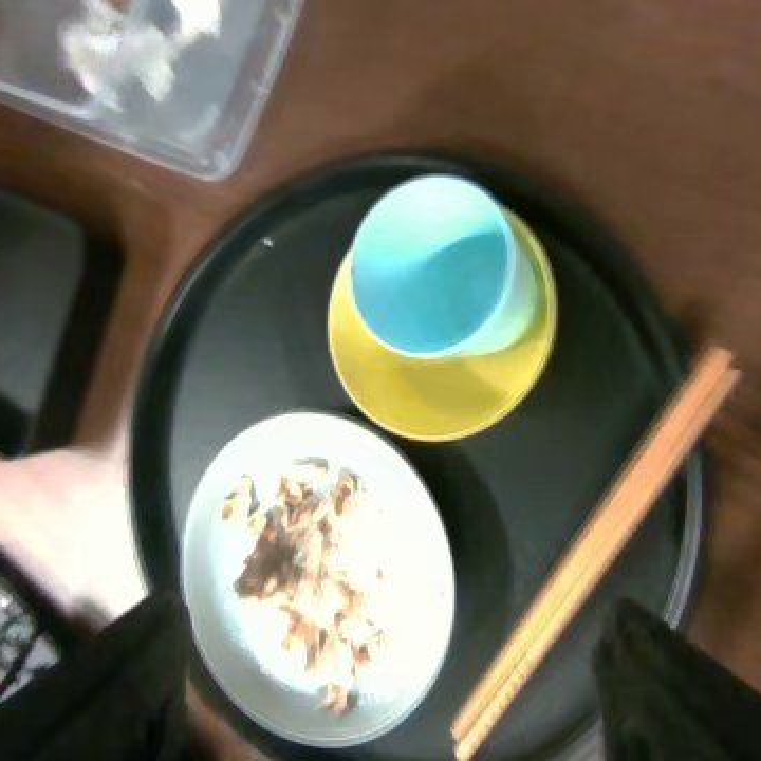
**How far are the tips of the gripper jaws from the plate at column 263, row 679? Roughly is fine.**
36 centimetres

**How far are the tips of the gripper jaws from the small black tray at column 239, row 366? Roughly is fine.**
37 centimetres

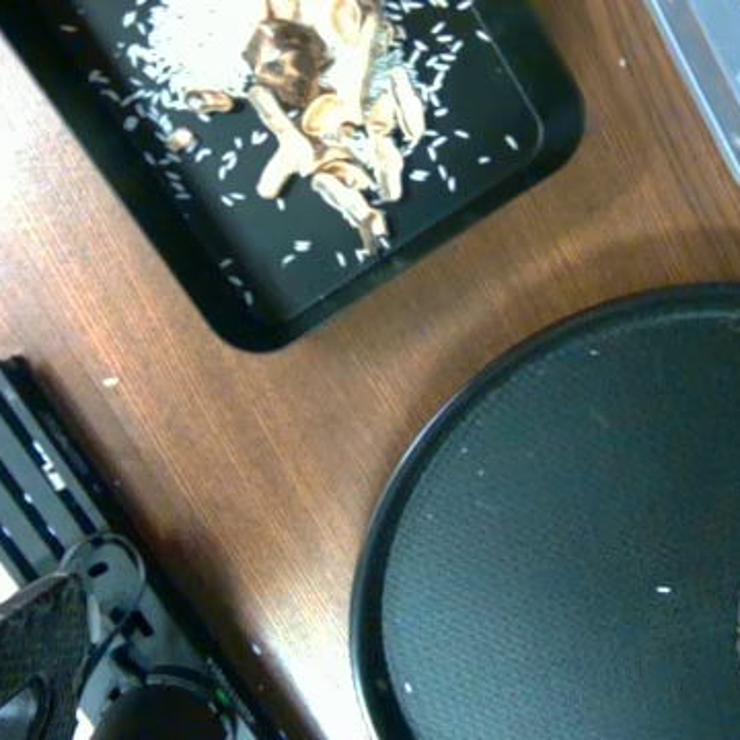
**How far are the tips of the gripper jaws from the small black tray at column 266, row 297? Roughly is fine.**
26 centimetres

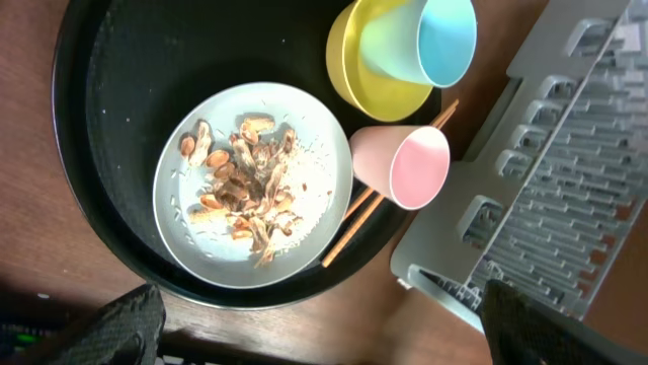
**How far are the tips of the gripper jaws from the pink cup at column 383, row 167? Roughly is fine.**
21 centimetres

